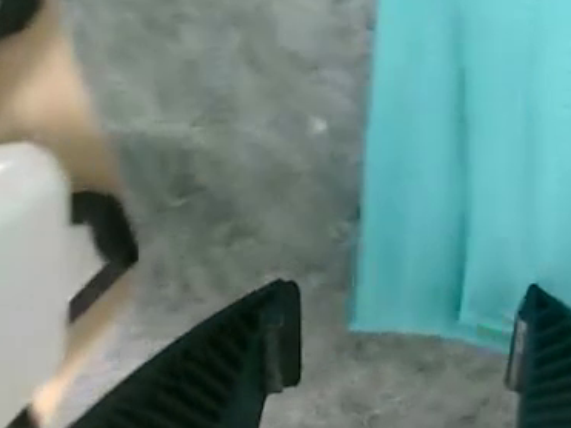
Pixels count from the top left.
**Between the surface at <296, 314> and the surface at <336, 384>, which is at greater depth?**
The surface at <336, 384> lies farther out.

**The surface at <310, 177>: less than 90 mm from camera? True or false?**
False.

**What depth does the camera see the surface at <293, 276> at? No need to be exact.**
143 mm from the camera.

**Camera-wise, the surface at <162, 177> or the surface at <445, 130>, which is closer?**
It's the surface at <445, 130>.

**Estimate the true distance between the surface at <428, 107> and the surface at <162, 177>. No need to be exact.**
Around 55 mm, point to point.

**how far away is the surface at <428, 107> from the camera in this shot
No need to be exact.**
Roughly 120 mm from the viewpoint.

